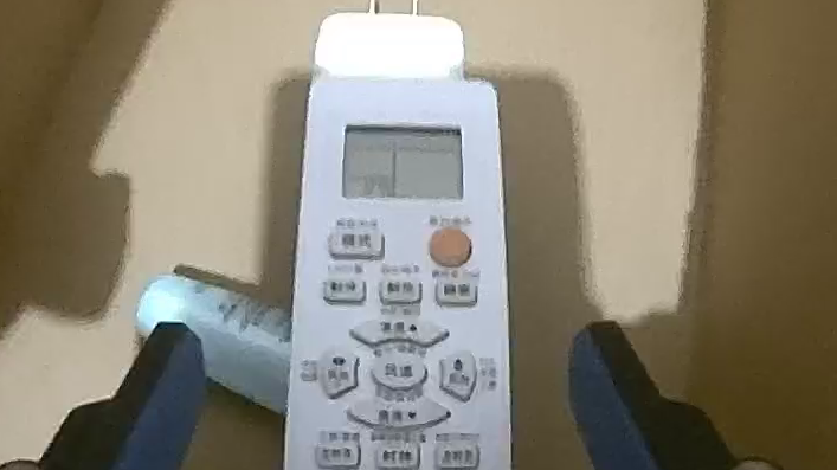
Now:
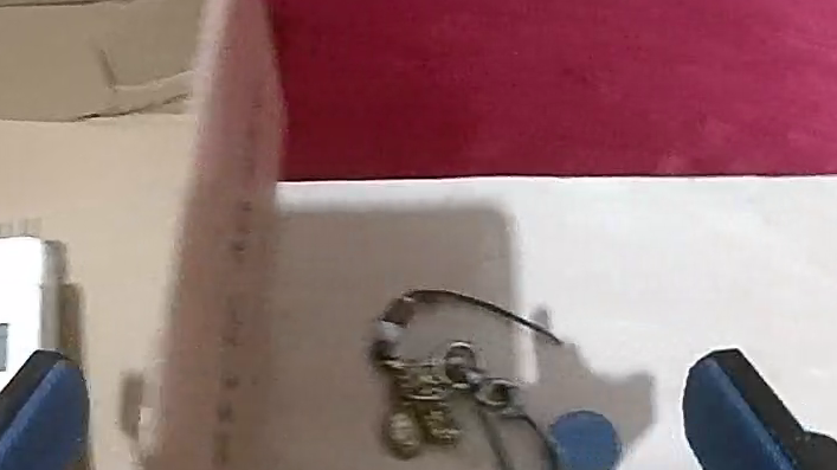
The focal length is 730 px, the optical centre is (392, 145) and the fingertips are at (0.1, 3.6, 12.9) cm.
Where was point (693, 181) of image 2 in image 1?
out of view
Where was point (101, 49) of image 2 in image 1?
out of view
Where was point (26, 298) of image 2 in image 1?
[477, 99]
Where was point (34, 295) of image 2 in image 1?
[488, 98]
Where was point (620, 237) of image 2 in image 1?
out of view
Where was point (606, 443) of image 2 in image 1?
out of view
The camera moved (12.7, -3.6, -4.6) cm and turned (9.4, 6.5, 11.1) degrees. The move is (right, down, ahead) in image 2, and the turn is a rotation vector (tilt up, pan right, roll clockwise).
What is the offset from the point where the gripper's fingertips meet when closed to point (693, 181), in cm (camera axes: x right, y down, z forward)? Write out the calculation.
Match in image 1: out of view, so can't triangulate
Depth by eye ≈ 28.8 cm
Right of the camera ≈ 12.6 cm
Down from the camera ≈ 1.5 cm
Offset = (right, down, depth) - fingertips = (12.6, 1.5, 28.8) - (0.1, 3.6, 12.9) = (12.5, -2.1, 15.9) cm
If I closed now, would that point be between the fingertips? no
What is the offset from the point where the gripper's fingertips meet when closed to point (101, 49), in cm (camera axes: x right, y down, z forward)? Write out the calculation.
Match in image 1: out of view, so can't triangulate
Depth by eye ≈ 27.6 cm
Right of the camera ≈ -11.7 cm
Down from the camera ≈ -3.9 cm
Offset = (right, down, depth) - fingertips = (-11.7, -3.9, 27.6) - (0.1, 3.6, 12.9) = (-11.8, -7.5, 14.7) cm
If I closed now, would that point be between the fingertips? no
